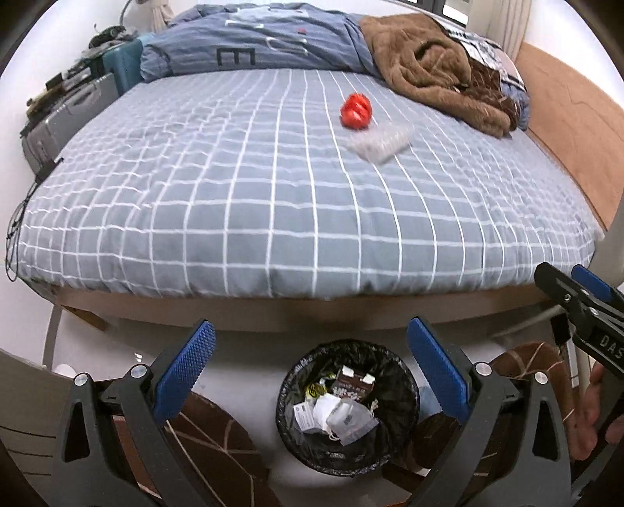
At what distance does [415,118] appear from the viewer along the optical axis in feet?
1.633

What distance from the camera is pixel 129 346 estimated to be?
0.629 meters

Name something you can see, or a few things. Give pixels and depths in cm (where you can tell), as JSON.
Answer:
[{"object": "black-lined trash bin", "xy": [347, 406], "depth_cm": 48.8}, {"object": "grey checked bed", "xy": [273, 203], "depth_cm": 26.5}, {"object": "clear plastic tray", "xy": [381, 141]}, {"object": "crumpled red wrapper", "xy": [356, 110], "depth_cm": 37.1}]

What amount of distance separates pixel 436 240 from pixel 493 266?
0.124 meters

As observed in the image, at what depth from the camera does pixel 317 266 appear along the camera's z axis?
0.250m

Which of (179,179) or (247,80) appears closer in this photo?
(179,179)

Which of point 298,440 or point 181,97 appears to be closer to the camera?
point 298,440

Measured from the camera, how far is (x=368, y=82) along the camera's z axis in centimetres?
69.8

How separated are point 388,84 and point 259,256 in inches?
32.34

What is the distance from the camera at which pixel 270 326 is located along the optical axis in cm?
41.9

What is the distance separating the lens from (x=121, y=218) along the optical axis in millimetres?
242

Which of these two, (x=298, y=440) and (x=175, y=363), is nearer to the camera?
(x=175, y=363)

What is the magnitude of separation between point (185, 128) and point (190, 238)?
11.18 inches

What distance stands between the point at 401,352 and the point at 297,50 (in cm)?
112.3

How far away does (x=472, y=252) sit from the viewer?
272mm

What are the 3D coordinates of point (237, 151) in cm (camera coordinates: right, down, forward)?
(-10.7, -15.6, 32.1)

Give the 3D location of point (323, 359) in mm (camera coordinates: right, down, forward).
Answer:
(27, 206, 449)

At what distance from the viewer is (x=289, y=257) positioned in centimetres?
24.9
